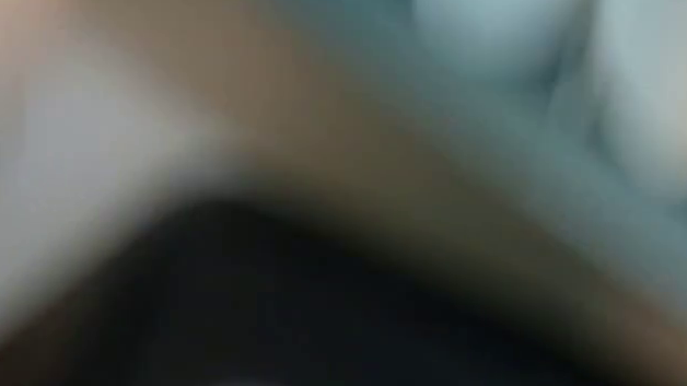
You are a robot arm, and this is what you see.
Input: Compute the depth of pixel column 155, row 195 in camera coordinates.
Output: Depth: 28.4 centimeters.
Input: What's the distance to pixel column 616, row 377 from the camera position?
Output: Maybe 25.9 centimeters.
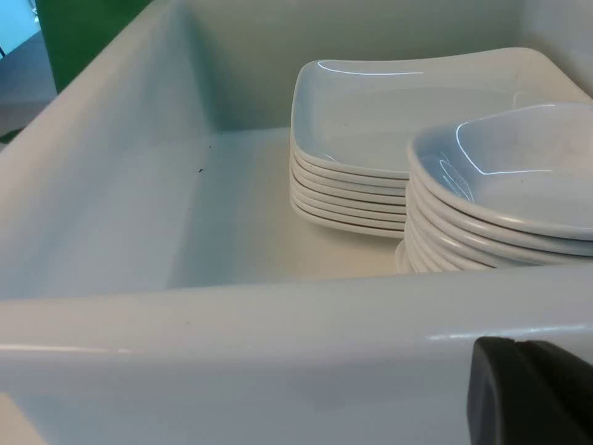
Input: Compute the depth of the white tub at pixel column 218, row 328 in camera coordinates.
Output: Depth: 15.6 centimeters.
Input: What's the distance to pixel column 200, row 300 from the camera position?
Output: Maybe 16.5 centimeters.
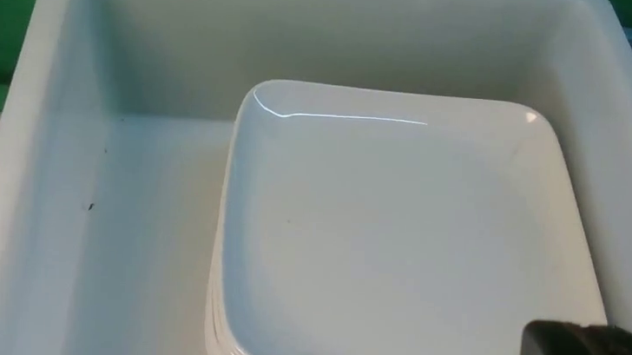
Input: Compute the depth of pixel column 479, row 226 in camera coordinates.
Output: Depth: 52.7 centimeters.
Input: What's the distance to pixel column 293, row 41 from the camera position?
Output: Maybe 59.3 centimeters.
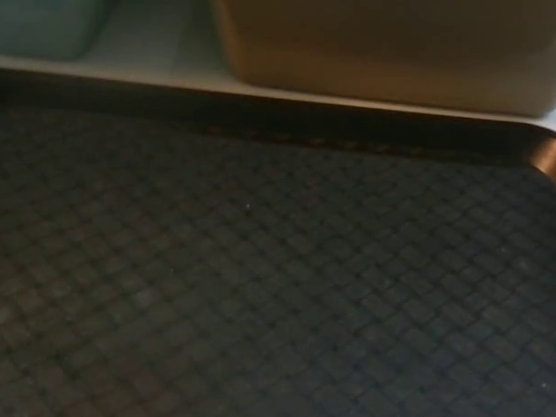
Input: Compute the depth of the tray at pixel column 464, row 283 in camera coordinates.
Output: Depth: 30.8 centimeters.
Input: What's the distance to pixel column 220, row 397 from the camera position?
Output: Maybe 26.5 centimeters.
